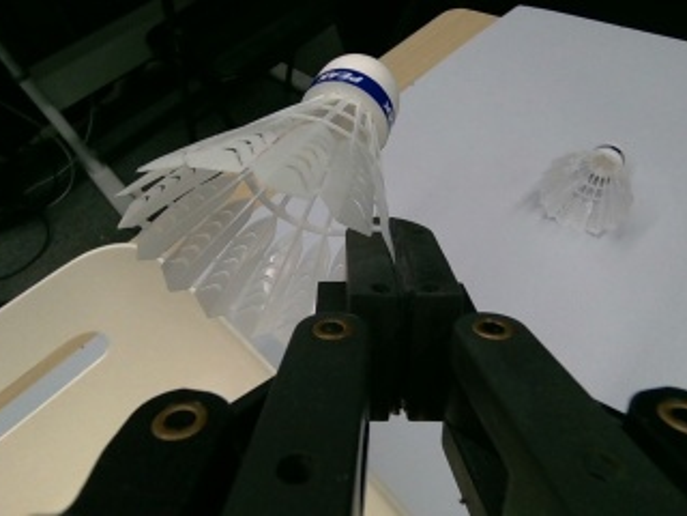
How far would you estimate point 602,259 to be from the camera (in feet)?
1.081

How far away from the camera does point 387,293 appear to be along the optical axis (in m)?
0.082

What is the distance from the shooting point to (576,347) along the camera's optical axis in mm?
295

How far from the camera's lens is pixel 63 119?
1.438 metres

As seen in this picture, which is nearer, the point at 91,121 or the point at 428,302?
the point at 428,302

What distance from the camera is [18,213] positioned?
5.201ft

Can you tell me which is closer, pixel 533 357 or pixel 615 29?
pixel 533 357

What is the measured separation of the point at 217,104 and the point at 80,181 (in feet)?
2.579

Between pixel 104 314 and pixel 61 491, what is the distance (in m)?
0.114

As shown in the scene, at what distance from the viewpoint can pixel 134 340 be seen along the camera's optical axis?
26.0 cm

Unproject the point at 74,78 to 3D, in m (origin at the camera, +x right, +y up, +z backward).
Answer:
(-0.815, 0.543, -1.411)

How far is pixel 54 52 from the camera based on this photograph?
138.8 centimetres

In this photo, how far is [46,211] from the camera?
156.4 centimetres

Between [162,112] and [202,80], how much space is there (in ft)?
2.481

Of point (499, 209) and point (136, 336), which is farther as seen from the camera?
point (499, 209)

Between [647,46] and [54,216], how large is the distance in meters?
1.668

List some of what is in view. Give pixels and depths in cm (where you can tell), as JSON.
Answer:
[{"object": "shuttlecock", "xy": [275, 183]}, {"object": "bin", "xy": [28, 364], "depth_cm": 23.0}]

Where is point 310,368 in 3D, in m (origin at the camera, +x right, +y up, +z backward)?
(-0.005, -0.015, -0.065)
